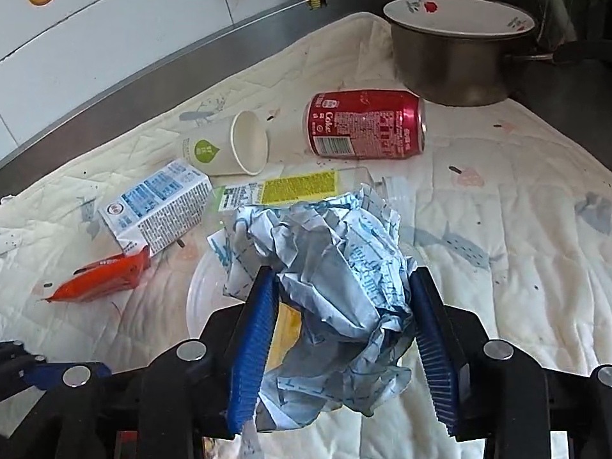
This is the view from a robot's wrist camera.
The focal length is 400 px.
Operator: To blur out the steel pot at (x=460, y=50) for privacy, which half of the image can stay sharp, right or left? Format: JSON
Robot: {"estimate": "left"}
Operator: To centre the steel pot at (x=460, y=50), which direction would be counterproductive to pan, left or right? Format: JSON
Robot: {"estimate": "left"}
